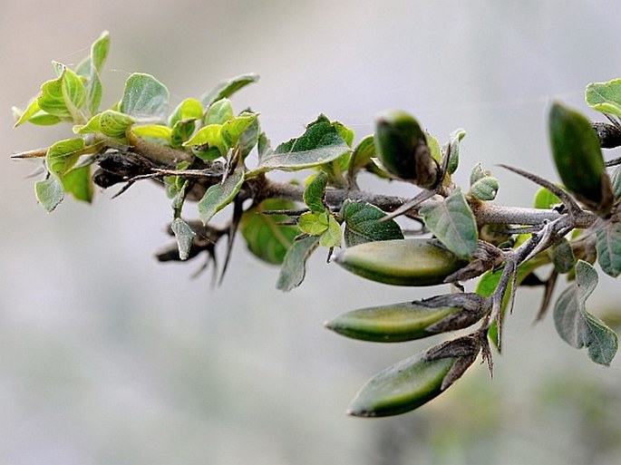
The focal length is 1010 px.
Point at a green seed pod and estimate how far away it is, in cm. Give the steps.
Position in the image: (411, 317)
Endpoints: (325, 326), (489, 306)
Size in the image = √((489 - 325)² + (326 - 306)²) = 165 px
True size ≈ 2.1 cm
Distance from the camera = focal length × true size / size in the image = 1010 × 2.1 / 165 = 12.9 cm
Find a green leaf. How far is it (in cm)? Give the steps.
Position in the image: (583, 320)
Endpoints: (576, 265), (597, 363)
Size in the image = √((597 - 576)² + (363 - 265)²) = 100 px
True size ≈ 1.4 cm
Distance from the camera = focal length × true size / size in the image = 1010 × 1.4 / 100 = 14.1 cm
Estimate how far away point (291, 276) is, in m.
0.156
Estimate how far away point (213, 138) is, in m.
0.157
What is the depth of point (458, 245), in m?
0.126
